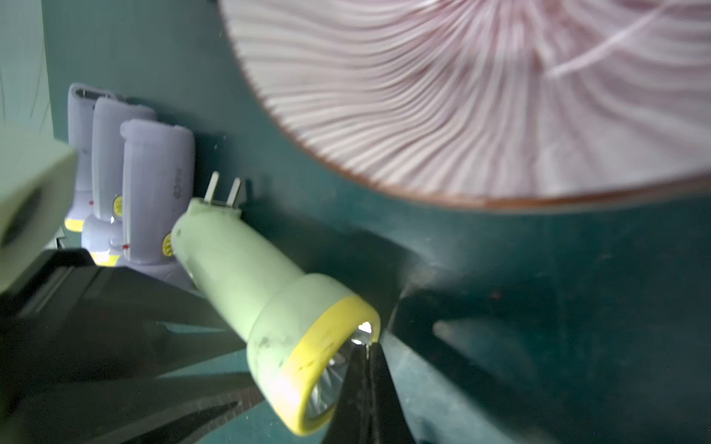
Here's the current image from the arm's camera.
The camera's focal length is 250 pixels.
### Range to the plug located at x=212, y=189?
15.9cm.

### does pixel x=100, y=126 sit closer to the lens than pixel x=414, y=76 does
No.

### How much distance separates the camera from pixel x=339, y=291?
9.7cm.

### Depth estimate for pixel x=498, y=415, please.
9.0cm.

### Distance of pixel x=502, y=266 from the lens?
8.5cm.

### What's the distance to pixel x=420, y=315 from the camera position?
10.2cm.

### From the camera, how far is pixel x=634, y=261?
6.8cm.

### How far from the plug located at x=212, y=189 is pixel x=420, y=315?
14.3cm.

